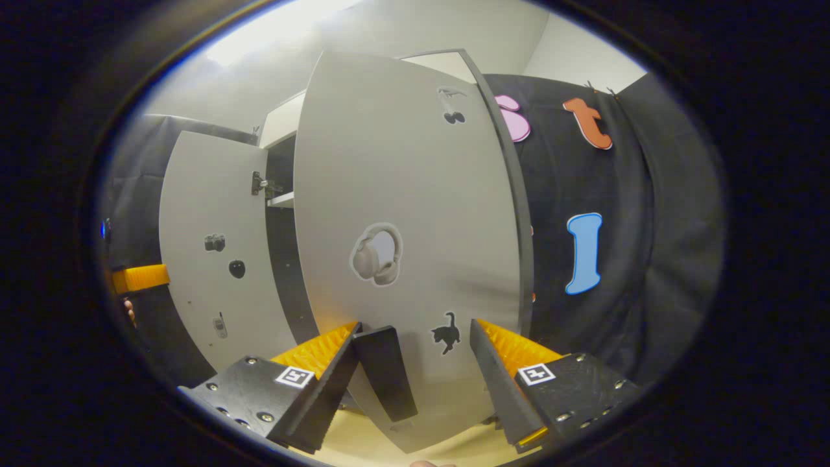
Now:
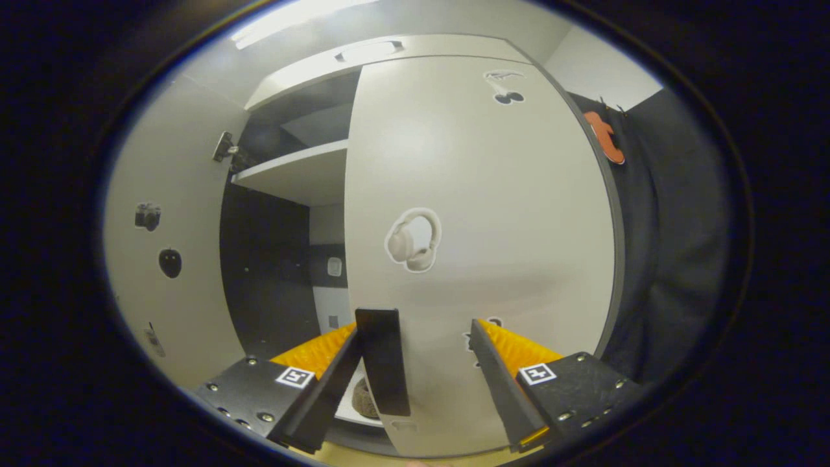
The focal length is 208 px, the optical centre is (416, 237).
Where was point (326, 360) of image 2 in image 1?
on the gripper
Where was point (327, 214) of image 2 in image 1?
hidden
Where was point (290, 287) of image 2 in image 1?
hidden
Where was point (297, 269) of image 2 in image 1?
hidden
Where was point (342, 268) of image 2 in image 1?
hidden
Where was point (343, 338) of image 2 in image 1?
on the gripper
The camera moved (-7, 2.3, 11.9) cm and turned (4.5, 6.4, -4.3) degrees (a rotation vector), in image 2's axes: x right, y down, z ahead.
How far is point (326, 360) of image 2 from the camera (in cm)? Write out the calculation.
Match in image 1: it moves with the camera, so can't triangulate
Depth ≈ 8.5 cm
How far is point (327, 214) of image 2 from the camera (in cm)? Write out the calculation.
Match in image 1: hidden, so can't triangulate
Depth ≈ 50.1 cm
